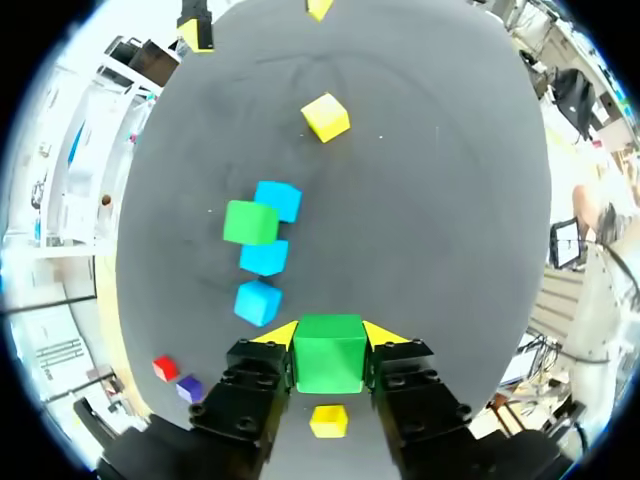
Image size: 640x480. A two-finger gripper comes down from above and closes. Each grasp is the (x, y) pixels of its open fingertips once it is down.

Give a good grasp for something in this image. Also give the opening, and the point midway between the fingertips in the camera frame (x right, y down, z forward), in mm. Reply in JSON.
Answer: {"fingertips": [[304, 137], [350, 110]], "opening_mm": 54, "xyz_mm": [-2, -117, 180]}

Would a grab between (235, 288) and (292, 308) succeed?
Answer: Yes

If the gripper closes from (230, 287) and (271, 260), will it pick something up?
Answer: No

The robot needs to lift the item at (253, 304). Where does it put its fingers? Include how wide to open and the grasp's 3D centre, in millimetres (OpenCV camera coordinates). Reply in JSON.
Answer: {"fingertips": [[242, 271], [286, 327]], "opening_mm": 70, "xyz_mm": [-64, 53, 192]}

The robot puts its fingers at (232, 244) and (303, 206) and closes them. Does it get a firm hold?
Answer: Yes

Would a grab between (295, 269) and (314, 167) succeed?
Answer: No

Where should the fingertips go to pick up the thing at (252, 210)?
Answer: [[257, 263], [276, 163]]

